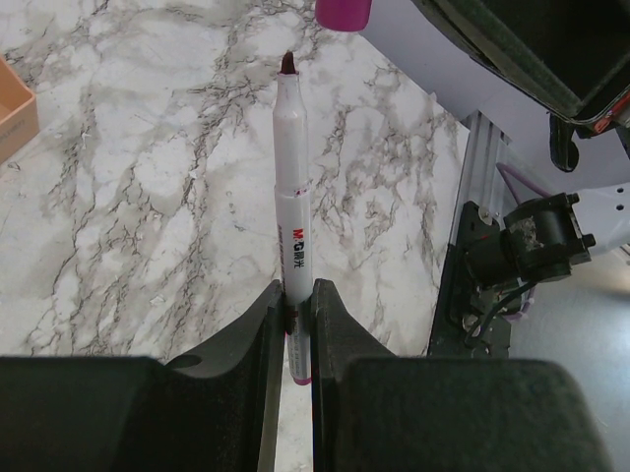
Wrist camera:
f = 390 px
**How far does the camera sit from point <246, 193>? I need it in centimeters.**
Roughly 38.1 centimeters from the viewpoint.

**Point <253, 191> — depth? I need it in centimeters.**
The camera is 38.6 centimeters from point <253, 191>.

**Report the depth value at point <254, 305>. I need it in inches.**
Around 4.6 inches.

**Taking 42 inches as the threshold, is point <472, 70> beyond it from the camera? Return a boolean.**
False

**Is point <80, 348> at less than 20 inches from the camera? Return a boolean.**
True

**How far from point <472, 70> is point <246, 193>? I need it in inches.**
Around 18.0 inches.

